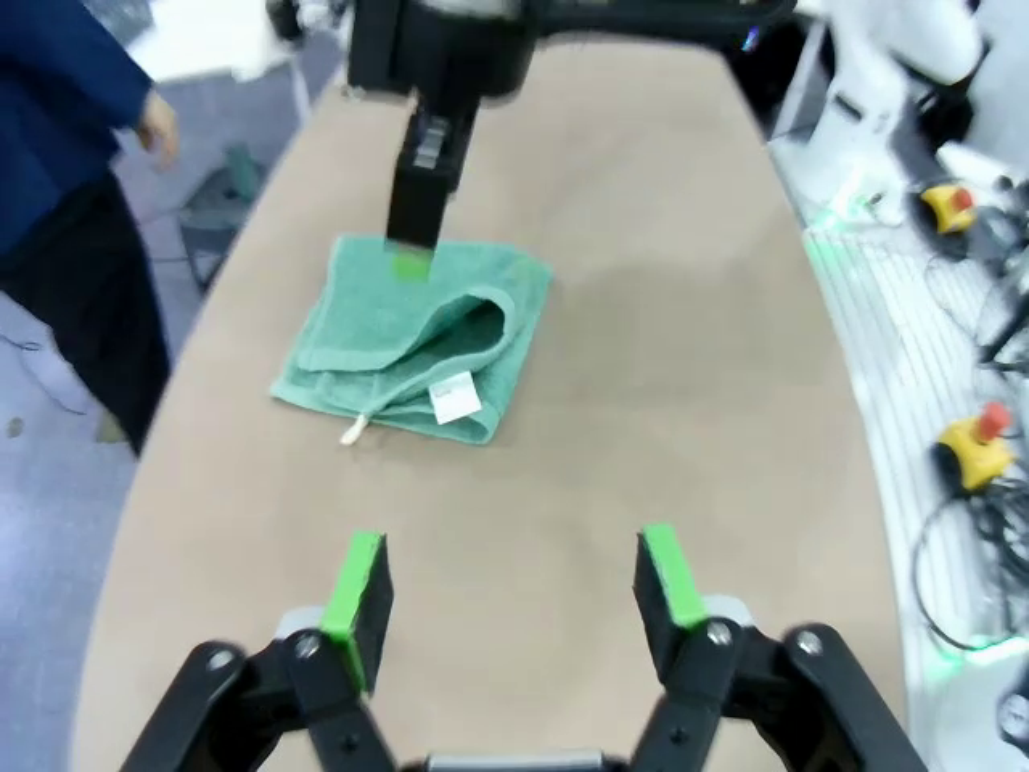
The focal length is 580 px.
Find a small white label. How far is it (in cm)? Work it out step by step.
Location: (455, 398)
Opposite edges: (433, 405), (475, 390)
Size in the image = √((475 − 433)² + (405 − 390)²) = 45 px
Actual size ≈ 3.3 cm
Distance = focal length × actual size ÷ size in the image = 580 × 3.3 ÷ 45 = 42.5 cm
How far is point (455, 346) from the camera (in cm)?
46.3
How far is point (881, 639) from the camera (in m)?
0.340
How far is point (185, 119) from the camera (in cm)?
233.9
